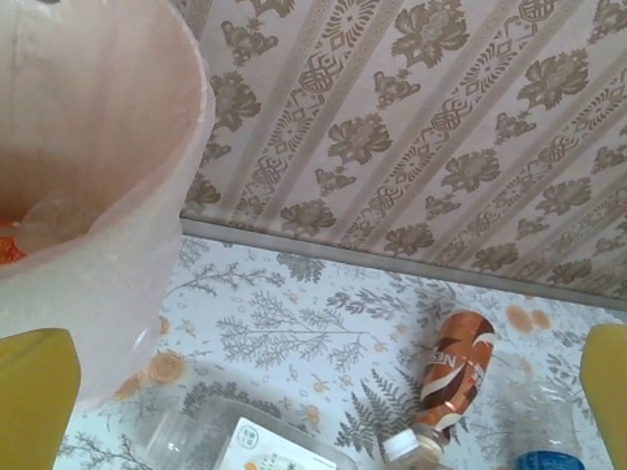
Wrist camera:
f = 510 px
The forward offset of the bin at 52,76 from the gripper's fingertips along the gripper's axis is 277mm.
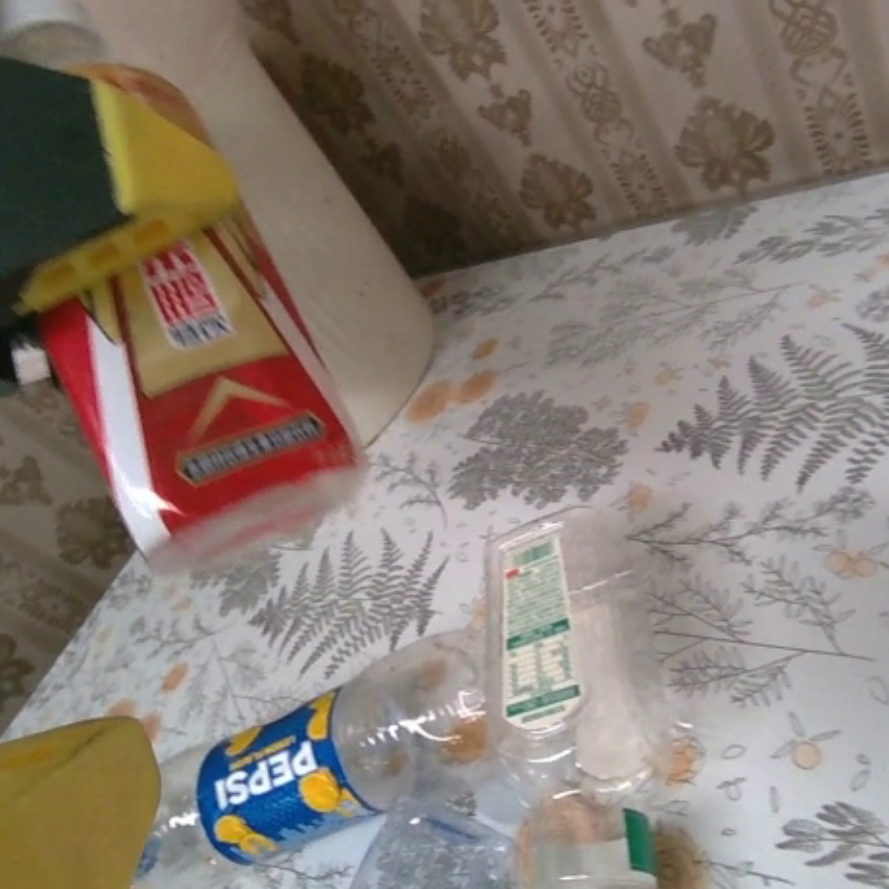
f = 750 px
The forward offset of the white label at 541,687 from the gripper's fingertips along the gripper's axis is 134mm.
